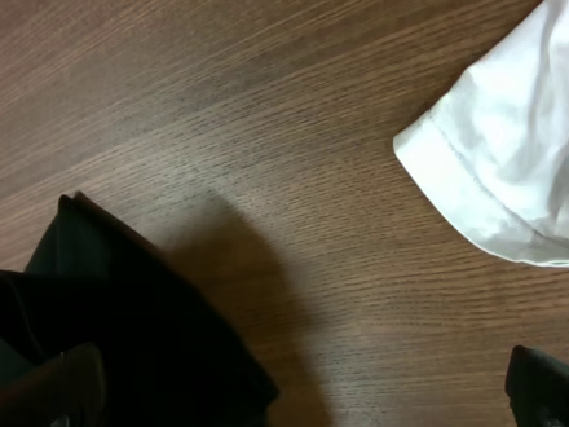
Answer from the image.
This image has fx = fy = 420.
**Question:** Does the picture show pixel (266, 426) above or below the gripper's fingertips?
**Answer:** Below

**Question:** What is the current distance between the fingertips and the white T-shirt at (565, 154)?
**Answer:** Roughly 143 mm

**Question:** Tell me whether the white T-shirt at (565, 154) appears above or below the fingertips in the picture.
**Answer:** Above

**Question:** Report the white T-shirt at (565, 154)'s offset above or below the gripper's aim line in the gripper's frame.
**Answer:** 21 mm up

